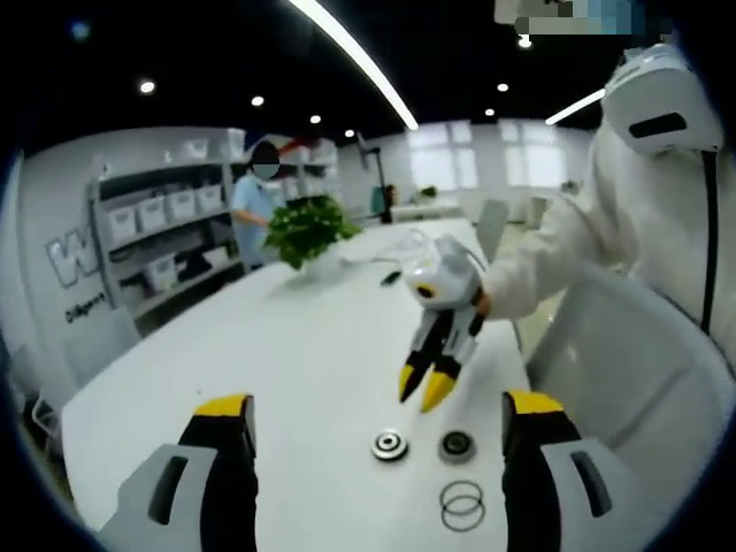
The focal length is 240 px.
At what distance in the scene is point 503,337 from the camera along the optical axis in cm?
40.9

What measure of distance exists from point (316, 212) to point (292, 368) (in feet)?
1.901

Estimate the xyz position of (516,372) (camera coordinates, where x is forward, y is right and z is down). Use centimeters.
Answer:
(32.0, 22.4, 14.1)

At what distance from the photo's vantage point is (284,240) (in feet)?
2.671

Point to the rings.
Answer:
(462, 506)

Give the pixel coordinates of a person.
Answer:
(255,196)

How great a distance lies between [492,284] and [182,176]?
277.3cm

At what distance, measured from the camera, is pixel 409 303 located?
618mm

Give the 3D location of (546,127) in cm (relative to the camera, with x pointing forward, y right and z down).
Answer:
(353.3, 376.8, -338.9)

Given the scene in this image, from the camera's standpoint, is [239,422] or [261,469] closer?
[239,422]

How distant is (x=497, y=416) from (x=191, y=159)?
2717 millimetres

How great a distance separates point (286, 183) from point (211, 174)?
1339 millimetres

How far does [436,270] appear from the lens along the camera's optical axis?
261 mm

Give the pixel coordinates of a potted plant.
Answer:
(305, 228)

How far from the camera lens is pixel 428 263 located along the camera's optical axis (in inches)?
10.76

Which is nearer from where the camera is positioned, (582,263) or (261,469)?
(261,469)

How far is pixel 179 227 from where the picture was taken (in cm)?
201.9

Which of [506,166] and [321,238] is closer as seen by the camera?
[321,238]

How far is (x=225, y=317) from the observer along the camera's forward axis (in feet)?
2.339

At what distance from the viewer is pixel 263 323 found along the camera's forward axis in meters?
0.632
